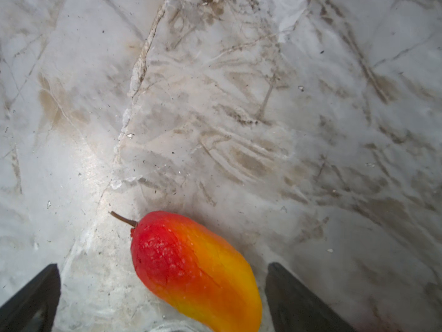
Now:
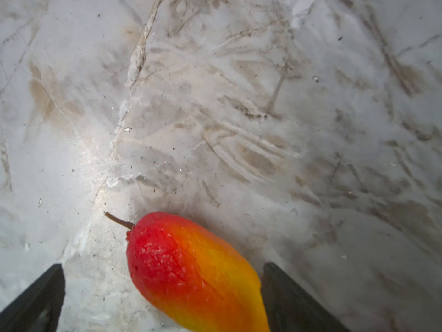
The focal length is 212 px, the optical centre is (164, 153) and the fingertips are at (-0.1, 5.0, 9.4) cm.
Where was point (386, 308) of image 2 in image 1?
[369, 297]
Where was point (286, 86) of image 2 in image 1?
[274, 95]
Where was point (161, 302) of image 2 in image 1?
[163, 291]
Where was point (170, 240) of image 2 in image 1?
[171, 235]
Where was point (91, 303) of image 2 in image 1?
[96, 298]
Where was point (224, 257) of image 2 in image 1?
[219, 250]
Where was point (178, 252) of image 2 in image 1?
[178, 245]
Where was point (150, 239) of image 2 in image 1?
[152, 234]
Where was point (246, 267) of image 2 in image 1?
[240, 260]
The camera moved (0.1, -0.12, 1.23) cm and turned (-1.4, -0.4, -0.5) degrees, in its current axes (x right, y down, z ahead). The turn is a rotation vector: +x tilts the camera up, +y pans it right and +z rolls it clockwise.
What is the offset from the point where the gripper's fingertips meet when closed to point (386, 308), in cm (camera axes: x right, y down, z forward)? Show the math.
Match in image 1: (369, 297)
Lens distortion: small
With the camera's turn undone = (369, 297) rotated by (1.4, 0.4, 0.5) degrees = (367, 292)
Parallax in x = 367 - 386 = -19 px
Pixels from centre = 367 - 164 = 203 px
Depth = (focal length · move right - pixels from centre · move ahead) / parallax = (212 · 0.1 - 203 · 1.23) / (-19) = (21.2 - 249.69) / (-19) = -228.49 / (-19) = 12.0 cm
Right of the camera ≈ 12.7 cm
Down from the camera ≈ 8.2 cm
Offset = (right, down, depth) - fingertips = (12.7, 8.2, 12.0) - (-0.1, 5.0, 9.4) = (12.8, 3.2, 2.6) cm
If I closed now, would that point be between the fingertips? no
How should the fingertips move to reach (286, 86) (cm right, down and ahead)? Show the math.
Match in image 1: (274, 95)
Lens distortion: small
With the camera's turn undone = (274, 95) rotated by (1.4, 0.4, 0.5) degrees = (277, 90)
Parallax in x = 277 - 286 = -9 px, too small to triangulate
Estimated depth ≈ 13.6 cm
Right of the camera ≈ 7.9 cm
Down from the camera ≈ -4.0 cm
Offset = (right, down, depth) - fingertips = (7.9, -4.0, 13.6) - (-0.1, 5.0, 9.4) = (8.0, -9.0, 4.2) cm
If I closed now, would that point be between the fingertips? no
